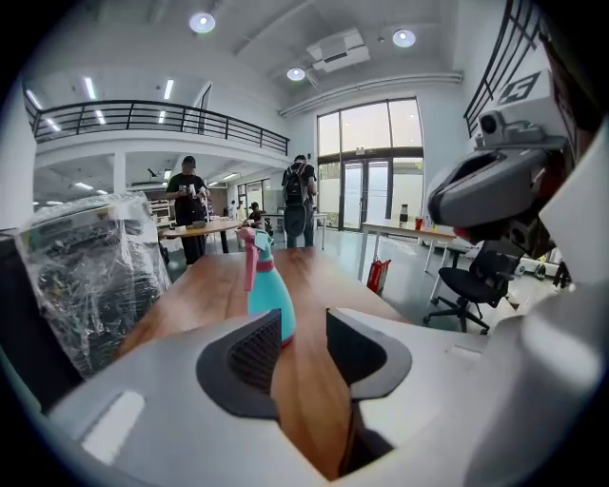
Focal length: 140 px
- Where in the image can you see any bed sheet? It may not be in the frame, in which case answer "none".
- none
- From the camera, how far is the surface at (227, 268)? A rough figure will do.
- 49 cm from the camera.
- Give a pixel on a bottle, and its distance along the optical axis in centimeters. It may not be in the frame, in which case answer "none".
- (266, 290), 19 cm
- Tell me how far it is between the surface at (232, 264) and the surface at (349, 259). A rough figure will do.
- Close to 222 cm.
